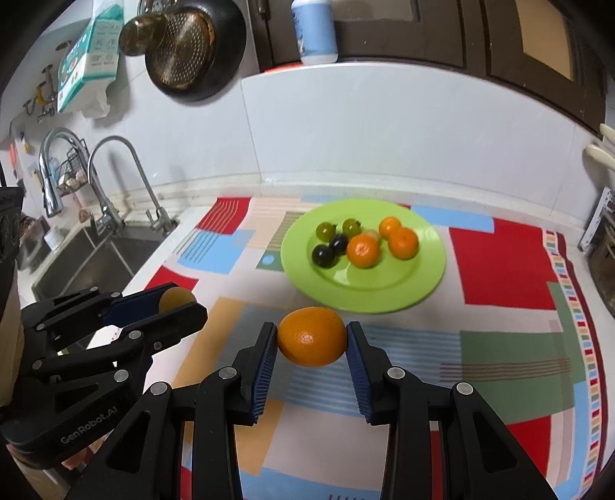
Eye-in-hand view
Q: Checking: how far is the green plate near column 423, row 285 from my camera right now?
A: 24.4 centimetres
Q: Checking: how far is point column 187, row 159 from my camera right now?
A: 42.2 centimetres
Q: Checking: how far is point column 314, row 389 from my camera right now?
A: 19.6 centimetres
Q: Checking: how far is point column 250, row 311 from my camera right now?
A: 26.8 centimetres
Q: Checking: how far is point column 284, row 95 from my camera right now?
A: 29.5 centimetres
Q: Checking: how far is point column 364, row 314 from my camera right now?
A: 24.7 centimetres
